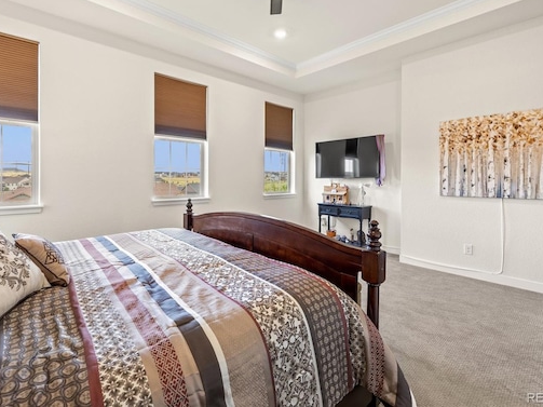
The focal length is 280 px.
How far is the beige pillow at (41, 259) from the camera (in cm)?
140.1
